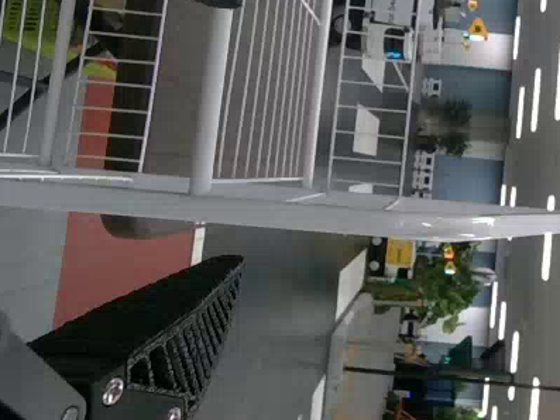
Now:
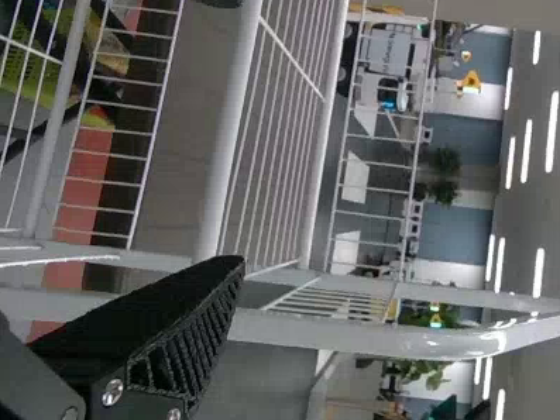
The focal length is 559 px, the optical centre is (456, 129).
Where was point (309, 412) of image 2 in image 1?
[331, 354]
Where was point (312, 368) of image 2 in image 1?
[332, 313]
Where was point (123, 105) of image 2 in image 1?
[127, 36]
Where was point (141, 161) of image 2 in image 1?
[149, 90]
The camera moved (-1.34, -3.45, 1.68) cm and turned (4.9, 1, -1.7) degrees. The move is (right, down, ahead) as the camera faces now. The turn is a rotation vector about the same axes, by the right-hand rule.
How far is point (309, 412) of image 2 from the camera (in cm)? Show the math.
Match in image 1: (331, 354)
Lens distortion: small
Without the rotation = (331, 354) rotated by (-4.9, -1, 1.7) degrees = (308, 409)
Shift in y = 409 - 412 = -3 px, too small to triangulate
Estimated depth ≈ 553.7 cm
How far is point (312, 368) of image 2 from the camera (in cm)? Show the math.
Match in image 1: (332, 313)
Lens distortion: small
Without the rotation = (332, 313) rotated by (-4.9, -1, 1.7) degrees = (311, 364)
Shift in y = 364 - 368 = -4 px, too small to triangulate
Estimated depth ≈ 571.4 cm
